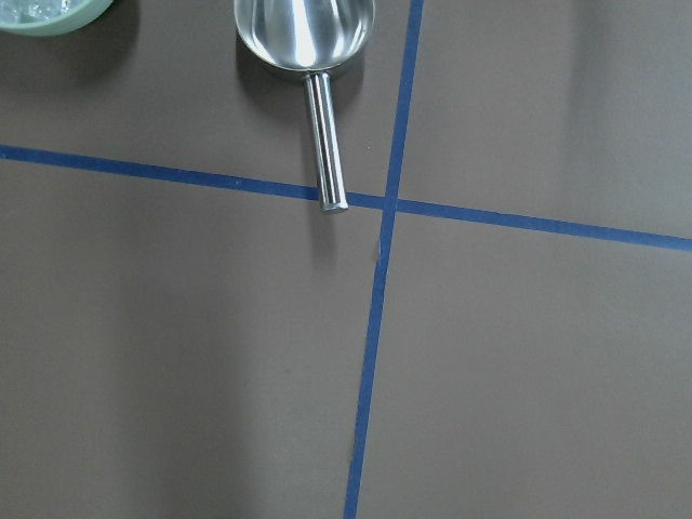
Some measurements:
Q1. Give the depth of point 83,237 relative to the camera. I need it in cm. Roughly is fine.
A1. 37 cm

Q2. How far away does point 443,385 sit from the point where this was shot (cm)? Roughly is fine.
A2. 40 cm

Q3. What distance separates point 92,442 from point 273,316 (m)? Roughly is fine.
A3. 0.16 m

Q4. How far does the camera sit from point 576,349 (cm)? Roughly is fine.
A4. 41 cm

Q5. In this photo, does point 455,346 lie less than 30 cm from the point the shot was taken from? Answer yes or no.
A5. no

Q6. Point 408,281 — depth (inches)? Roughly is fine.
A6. 15 in

